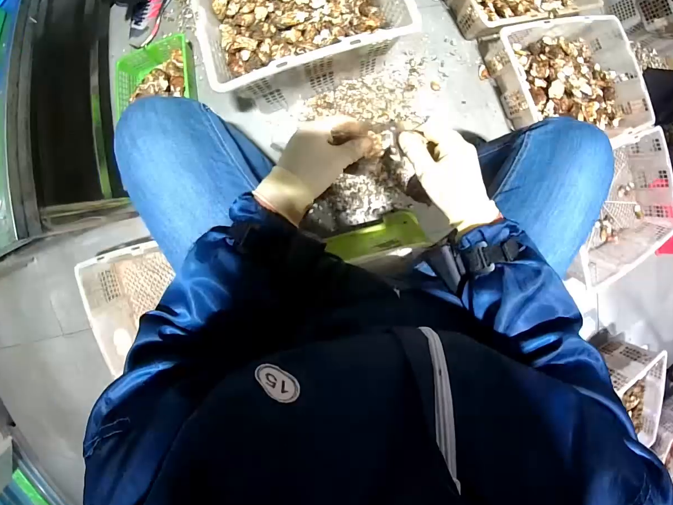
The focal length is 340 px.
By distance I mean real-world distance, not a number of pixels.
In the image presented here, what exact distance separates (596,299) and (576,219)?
778 mm

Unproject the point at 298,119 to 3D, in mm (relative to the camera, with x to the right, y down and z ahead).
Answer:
(-96, -312, 766)

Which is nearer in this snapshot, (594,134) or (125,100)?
(594,134)

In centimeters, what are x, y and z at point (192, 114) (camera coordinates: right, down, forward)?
(-18.0, -16.2, 36.9)

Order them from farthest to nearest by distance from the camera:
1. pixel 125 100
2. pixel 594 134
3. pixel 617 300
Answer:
1. pixel 617 300
2. pixel 125 100
3. pixel 594 134

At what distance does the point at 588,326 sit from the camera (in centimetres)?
88.0

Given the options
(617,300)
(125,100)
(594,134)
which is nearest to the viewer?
(594,134)

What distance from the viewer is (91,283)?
0.75 m

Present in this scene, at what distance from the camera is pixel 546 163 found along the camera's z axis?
350mm

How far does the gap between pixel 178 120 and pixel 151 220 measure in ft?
0.40

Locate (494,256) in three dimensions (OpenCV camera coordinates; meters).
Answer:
(0.169, 0.006, 0.342)

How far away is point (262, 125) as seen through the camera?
29.46 inches

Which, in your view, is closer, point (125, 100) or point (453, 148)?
point (453, 148)

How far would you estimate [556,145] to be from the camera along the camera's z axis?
0.34 m

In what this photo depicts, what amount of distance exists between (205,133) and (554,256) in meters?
0.45

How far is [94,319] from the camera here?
72.7 centimetres

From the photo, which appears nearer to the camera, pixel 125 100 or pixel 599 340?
pixel 125 100

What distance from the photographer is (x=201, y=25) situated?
437 mm

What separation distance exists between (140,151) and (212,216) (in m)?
0.12

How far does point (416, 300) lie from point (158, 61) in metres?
0.85

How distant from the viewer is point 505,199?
1.301 ft

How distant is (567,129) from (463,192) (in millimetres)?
168

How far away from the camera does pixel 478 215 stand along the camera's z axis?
35.3cm
